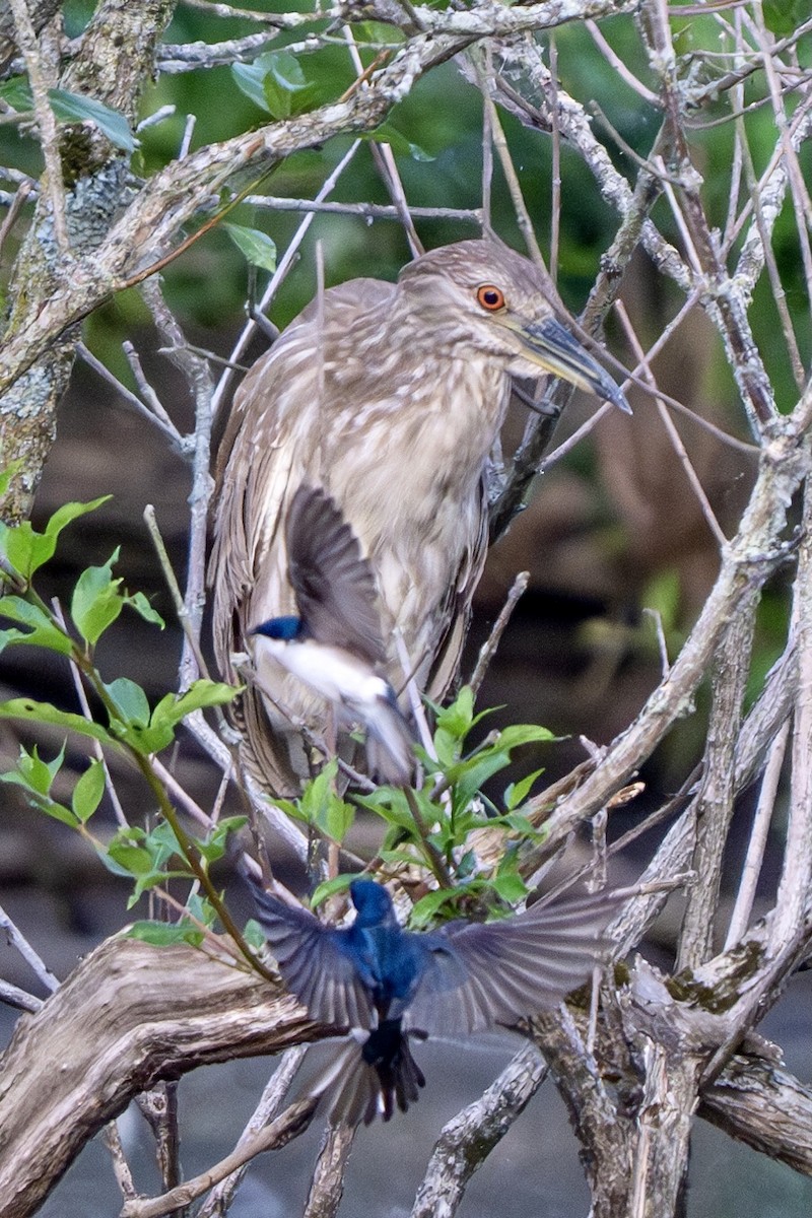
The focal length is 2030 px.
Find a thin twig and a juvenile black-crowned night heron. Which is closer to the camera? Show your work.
Thin twig: at (756, 839), depth: about 129.5 cm
Juvenile black-crowned night heron: at (380, 464), depth: about 168.3 cm
Comparison: 129.5 < 168.3
Closer to the camera: thin twig
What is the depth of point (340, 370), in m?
1.686
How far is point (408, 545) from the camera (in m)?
1.740
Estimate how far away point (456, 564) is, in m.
1.787
